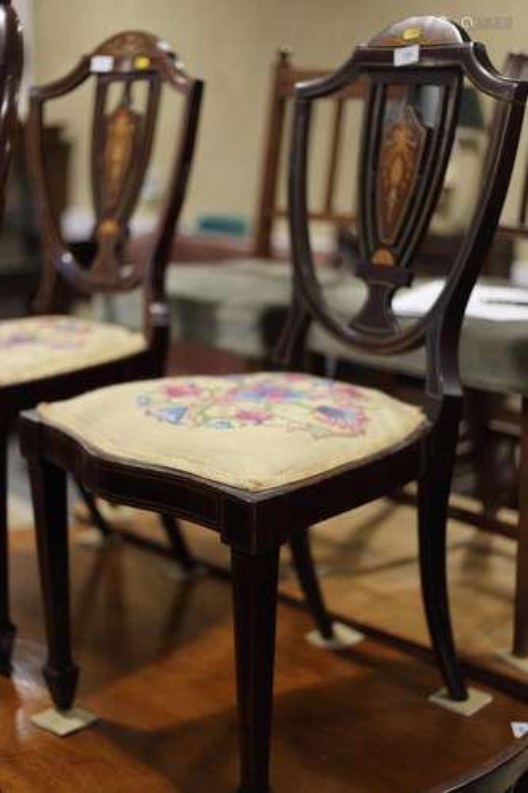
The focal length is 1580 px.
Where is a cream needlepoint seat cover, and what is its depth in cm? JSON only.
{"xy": [238, 424], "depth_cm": 217.3}
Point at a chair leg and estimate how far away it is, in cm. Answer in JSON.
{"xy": [54, 578], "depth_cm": 231.3}
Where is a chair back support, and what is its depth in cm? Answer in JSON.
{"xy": [116, 165], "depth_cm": 279.2}
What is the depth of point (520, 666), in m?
2.514
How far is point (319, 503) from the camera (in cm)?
209.2
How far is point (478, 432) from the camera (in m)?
3.011
